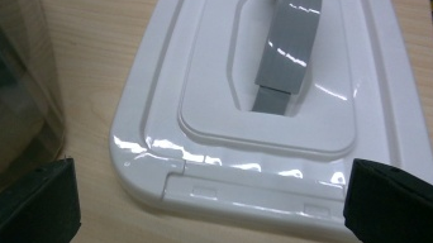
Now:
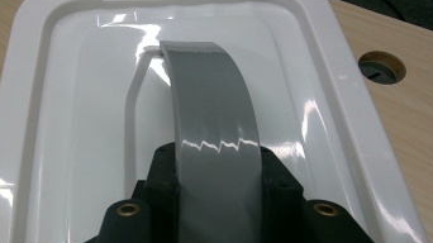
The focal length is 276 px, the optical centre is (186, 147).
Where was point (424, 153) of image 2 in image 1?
out of view
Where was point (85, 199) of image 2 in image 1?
out of view
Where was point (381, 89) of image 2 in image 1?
out of view
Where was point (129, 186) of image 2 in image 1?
out of view
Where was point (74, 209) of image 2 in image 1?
out of view
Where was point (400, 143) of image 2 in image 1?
out of view
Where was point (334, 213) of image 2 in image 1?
on the gripper
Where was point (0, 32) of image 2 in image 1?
out of view
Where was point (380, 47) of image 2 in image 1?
out of view
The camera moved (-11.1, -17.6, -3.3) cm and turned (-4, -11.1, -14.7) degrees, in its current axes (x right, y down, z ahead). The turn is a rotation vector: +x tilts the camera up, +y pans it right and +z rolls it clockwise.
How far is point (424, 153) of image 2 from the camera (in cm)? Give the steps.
Match in image 1: out of view, so can't triangulate
Depth by eye ≈ 26.1 cm
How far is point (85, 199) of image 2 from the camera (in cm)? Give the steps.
Match in image 1: out of view, so can't triangulate
Depth by eye ≈ 16.5 cm
